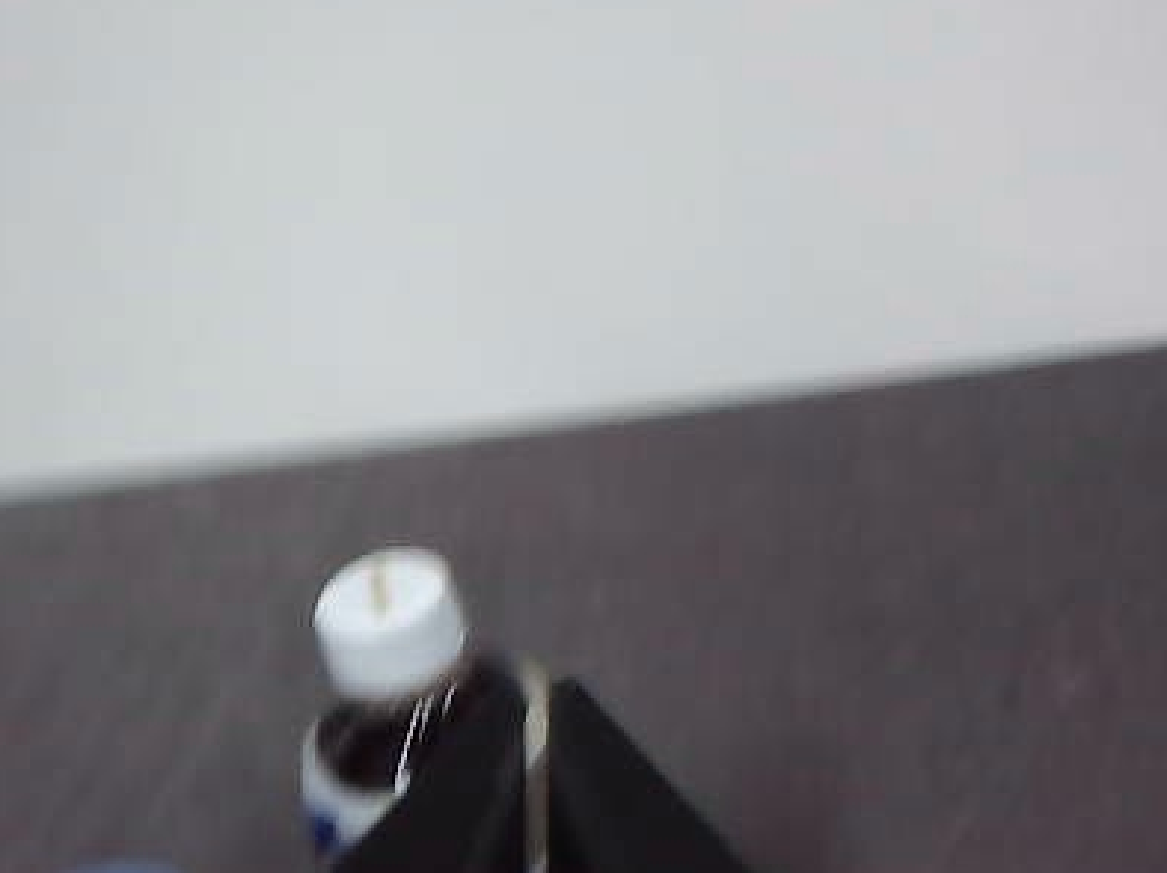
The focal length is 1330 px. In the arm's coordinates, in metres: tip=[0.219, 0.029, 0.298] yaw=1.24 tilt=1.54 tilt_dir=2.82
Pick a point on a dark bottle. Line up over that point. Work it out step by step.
Dark bottle: at (378, 696)
Spot straight below the gripper: below the picture
Offset right in the picture ~ -0.052 m
Offset up in the picture ~ 0.129 m
Picture right, in the arm's axes = (cos(yaw), sin(yaw)) = (cos(1.24), sin(1.24)) = (0.325, 0.946)
Picture up, in the arm's axes = (-sin(yaw), cos(yaw)) = (-0.946, 0.325)
Move = offset right * picture right + offset up * picture up = -0.052 * (0.325, 0.946) + 0.129 * (-0.946, 0.325) = (-0.139, -0.007) m
New position = tip + move = (0.219, 0.029) + (-0.139, -0.007) = (0.080, 0.022) m
Length of the move = sqrt((-0.139)**2 + (-0.007)**2) = 0.139 m
Lined up before the move (within 0.02 m)? 0.139 >= 0.02, so no
